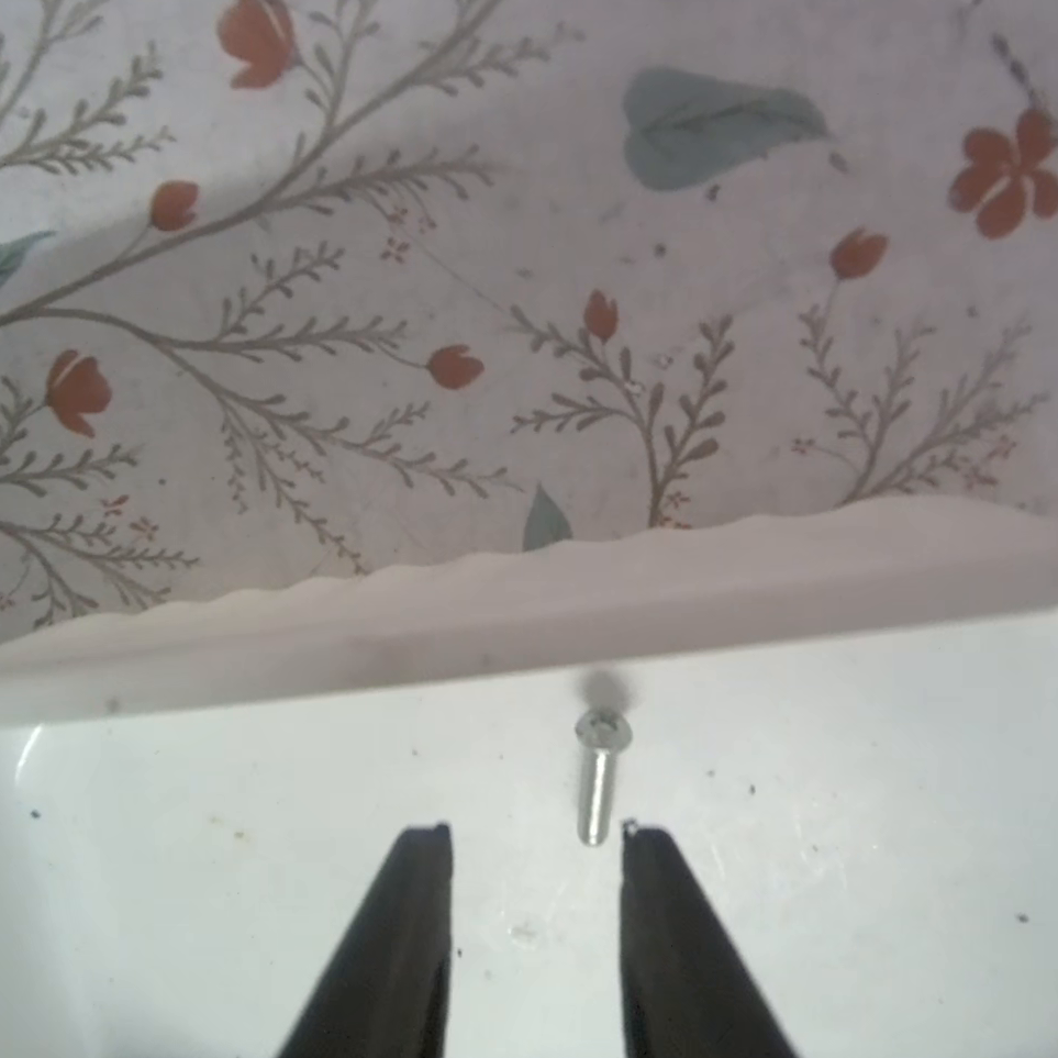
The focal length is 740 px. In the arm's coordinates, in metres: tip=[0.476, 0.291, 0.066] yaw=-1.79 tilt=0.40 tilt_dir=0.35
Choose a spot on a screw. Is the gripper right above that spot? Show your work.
Screw: pixel (602, 731)
Where the gripper would land: (586, 724)
Offset right in the image ≈ 0.003 m
Offset up in the image ≈ -0.001 m
Image right, in the arm's axes = (cos(yaw), sin(yaw)) = (cos(-1.79), sin(-1.79)) = (-0.217, -0.976)
Image up, in the arm's axes = (-sin(yaw), cos(yaw)) = (0.976, -0.217)
Move = offset right * image right + offset up * image up = 0.003 * (-0.217, -0.976) + (-0.001) * (0.976, -0.217) = (-0.002, -0.003) m
Target = tip + move = (0.476, 0.291) + (-0.002, -0.003) = (0.474, 0.288) m
Distance to move = sqrt((-0.002)^2 + (-0.003)^2) = 0.004 m
Lined up (within 0.02 m)? 0.004 < 0.02, so yes
